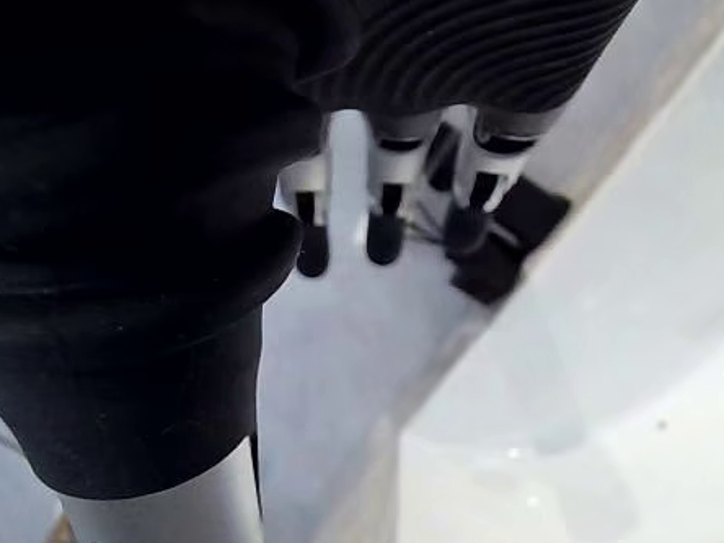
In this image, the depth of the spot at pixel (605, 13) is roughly three inches.
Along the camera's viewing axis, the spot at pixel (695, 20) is sixteen inches out.
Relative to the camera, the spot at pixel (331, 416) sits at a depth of twenty-two inches.
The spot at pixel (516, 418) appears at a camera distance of sixteen inches.
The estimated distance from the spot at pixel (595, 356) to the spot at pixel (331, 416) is twelve inches.
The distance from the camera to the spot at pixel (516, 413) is sixteen inches.
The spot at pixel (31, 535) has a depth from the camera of twenty-seven inches.
